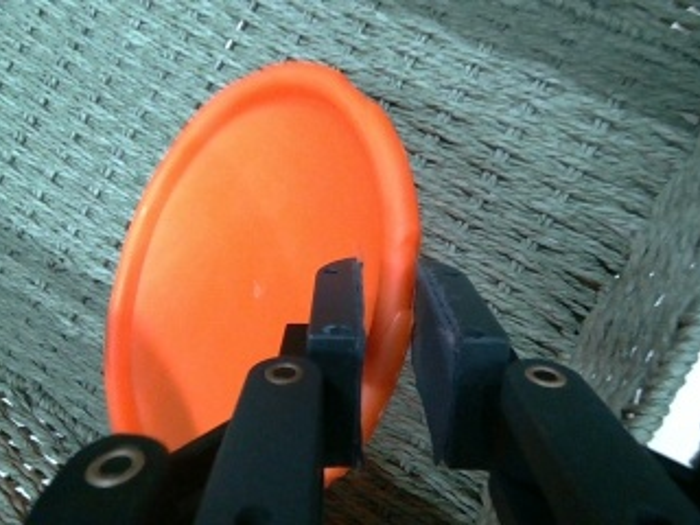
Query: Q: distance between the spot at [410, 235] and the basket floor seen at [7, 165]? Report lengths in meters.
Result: Roughly 0.219m in a straight line.
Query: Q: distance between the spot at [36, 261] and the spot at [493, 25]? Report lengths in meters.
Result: Roughly 0.225m in a straight line.
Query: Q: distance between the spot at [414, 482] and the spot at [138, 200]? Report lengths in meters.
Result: Roughly 0.165m in a straight line.
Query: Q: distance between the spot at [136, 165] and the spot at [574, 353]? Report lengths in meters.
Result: Roughly 0.197m in a straight line.
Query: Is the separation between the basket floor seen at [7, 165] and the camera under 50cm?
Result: yes
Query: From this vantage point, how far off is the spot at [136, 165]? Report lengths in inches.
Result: I'd estimate 8.4in.
